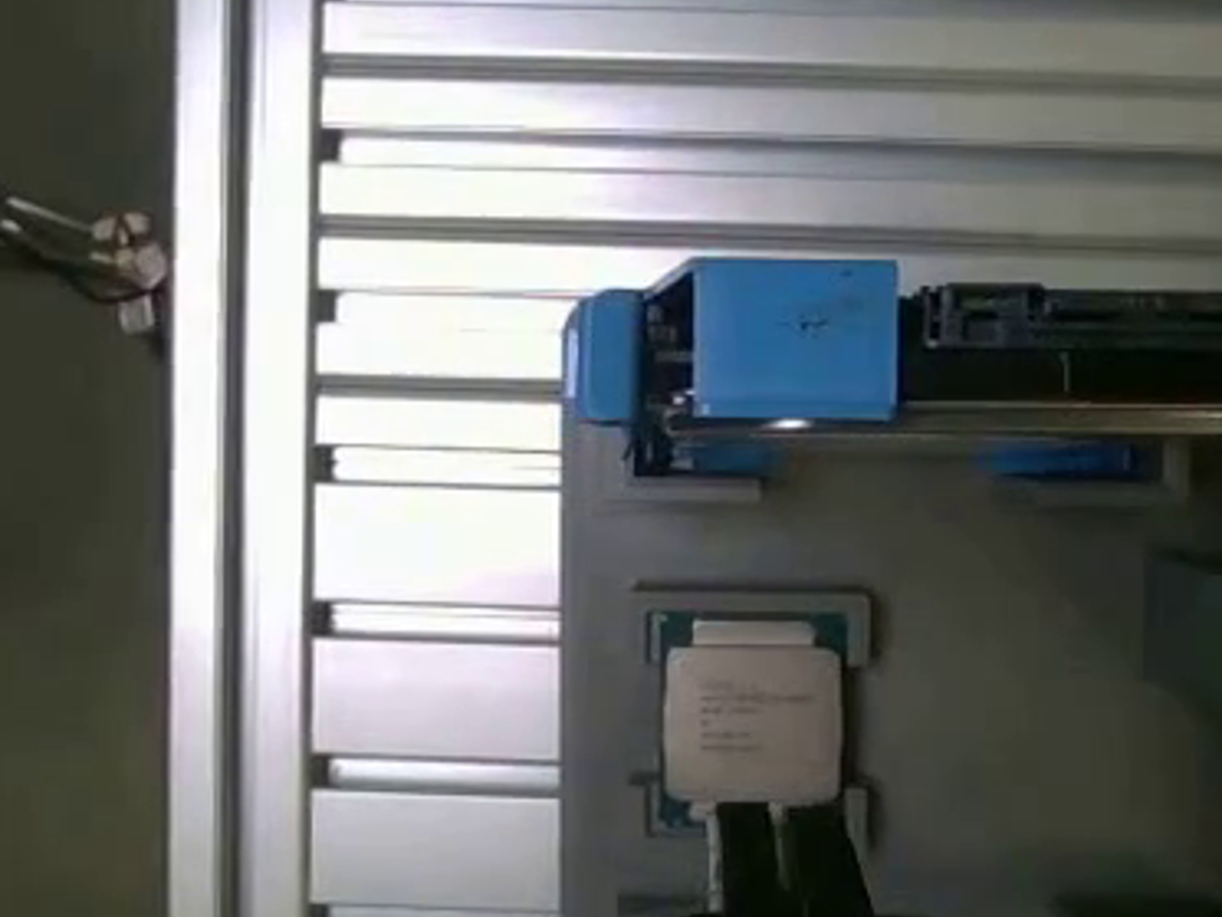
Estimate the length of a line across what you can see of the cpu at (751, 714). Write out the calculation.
Real size ≈ 4.3 cm
Edge pixels: (661, 714), (842, 714)
Apparent size = 842 - 661 = 181 px
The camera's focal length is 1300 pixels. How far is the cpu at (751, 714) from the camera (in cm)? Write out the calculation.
Depth = focal length · real size / apparent size = 1300 · 4.3 / 181 = 30.9 cm
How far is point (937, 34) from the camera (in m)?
0.318
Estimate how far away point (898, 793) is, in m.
0.320
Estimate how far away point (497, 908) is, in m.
0.331
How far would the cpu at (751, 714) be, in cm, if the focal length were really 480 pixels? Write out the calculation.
Depth = focal length · real size / apparent size = 480 · 4.3 / 181 = 11.4 cm
